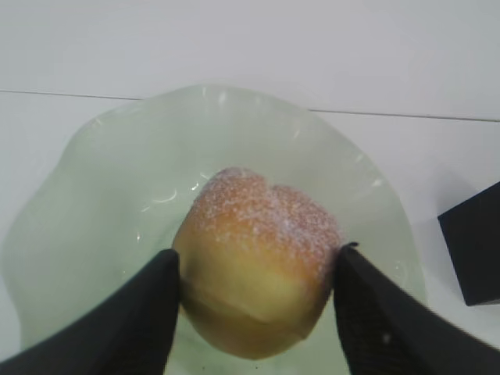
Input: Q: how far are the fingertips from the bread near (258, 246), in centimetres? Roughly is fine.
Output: Distance is 2 centimetres.
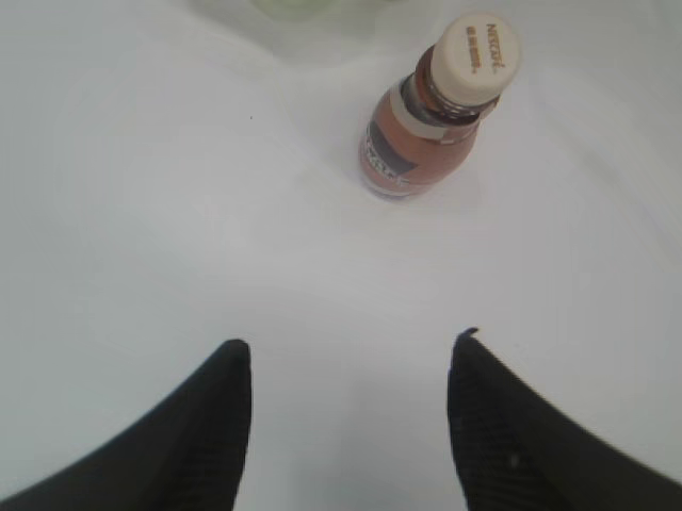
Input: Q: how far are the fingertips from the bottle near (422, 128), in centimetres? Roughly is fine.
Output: Distance is 15 centimetres.
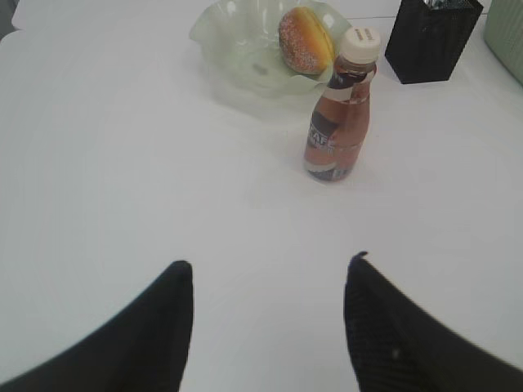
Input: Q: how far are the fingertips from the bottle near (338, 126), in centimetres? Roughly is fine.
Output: Distance is 29 centimetres.
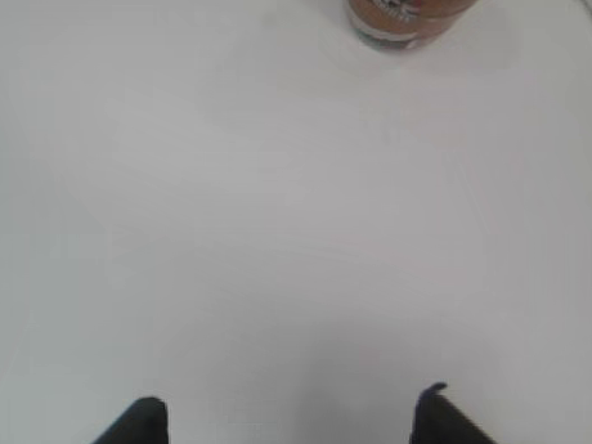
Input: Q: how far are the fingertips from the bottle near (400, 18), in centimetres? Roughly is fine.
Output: Distance is 21 centimetres.
